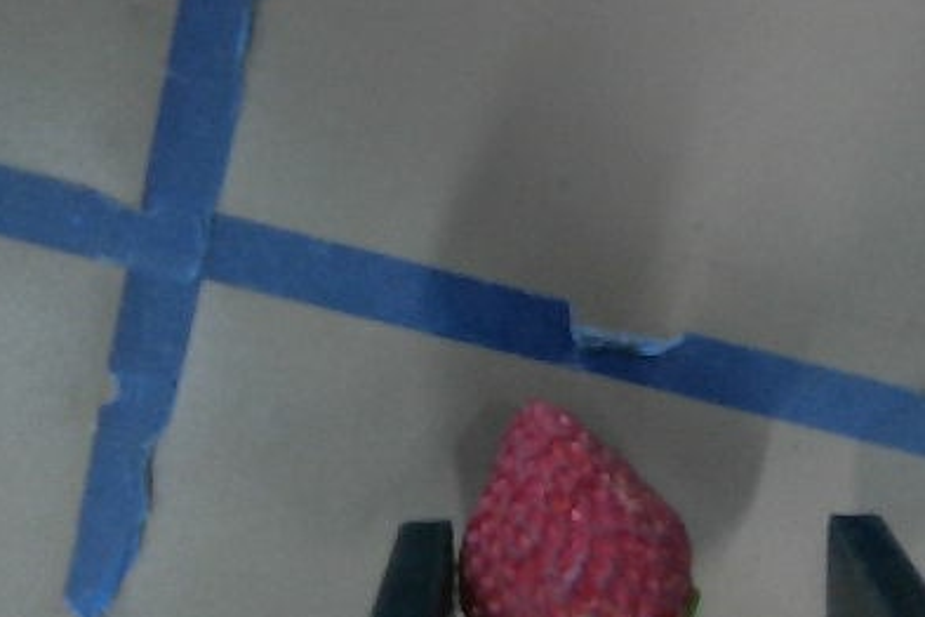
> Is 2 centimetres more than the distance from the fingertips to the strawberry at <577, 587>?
No.
